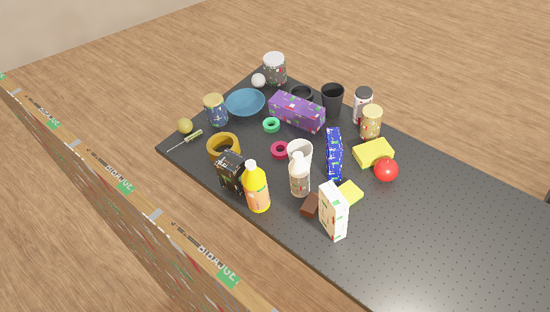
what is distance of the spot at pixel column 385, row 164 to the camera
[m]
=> The estimated depth of the spot at pixel column 385, row 164 from the camera is 1.18m.
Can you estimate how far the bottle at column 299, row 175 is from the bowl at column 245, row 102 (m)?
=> The Euclidean distance from the bowl at column 245, row 102 to the bottle at column 299, row 175 measures 0.50m.
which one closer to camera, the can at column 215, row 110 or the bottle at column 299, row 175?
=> Comparing the can at column 215, row 110 with the bottle at column 299, row 175, the nearer to the camera is the bottle.
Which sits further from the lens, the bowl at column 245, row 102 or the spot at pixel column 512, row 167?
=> Of the spot at pixel column 512, row 167 and the bowl at column 245, row 102, the more remote from the camera is the spot at pixel column 512, row 167.
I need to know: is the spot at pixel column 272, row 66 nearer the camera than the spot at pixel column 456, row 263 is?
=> no
